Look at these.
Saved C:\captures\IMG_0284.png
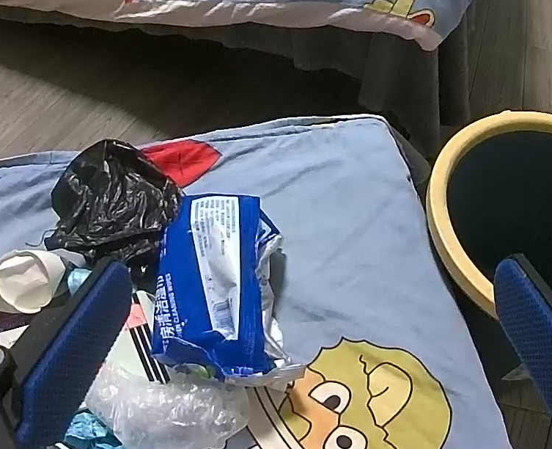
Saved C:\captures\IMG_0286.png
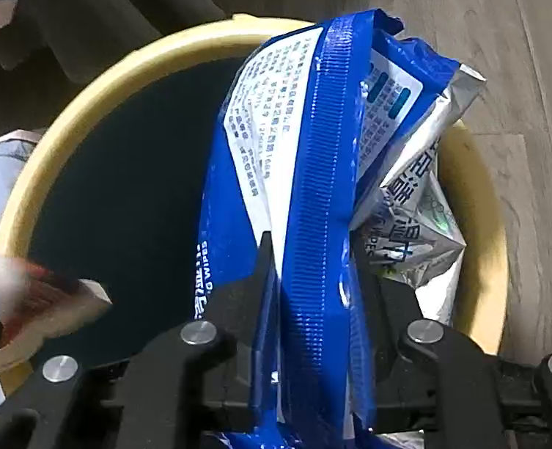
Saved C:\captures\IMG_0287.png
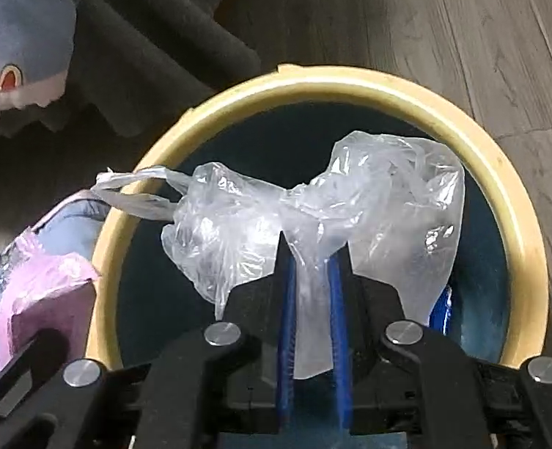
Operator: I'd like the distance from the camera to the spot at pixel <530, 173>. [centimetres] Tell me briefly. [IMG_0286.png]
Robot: Its depth is about 40.9 cm.
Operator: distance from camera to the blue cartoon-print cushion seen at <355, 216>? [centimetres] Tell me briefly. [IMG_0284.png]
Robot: Depth: 39.6 cm.
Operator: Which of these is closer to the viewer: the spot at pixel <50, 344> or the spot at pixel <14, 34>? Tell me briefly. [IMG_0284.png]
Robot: The spot at pixel <50, 344>, I think.
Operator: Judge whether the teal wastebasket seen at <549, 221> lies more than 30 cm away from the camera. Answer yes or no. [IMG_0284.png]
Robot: yes
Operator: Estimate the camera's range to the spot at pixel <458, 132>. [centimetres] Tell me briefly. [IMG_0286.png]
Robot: That's 16.9 cm.
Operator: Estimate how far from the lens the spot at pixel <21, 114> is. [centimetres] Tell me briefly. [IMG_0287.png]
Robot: I'd say 55.5 cm.
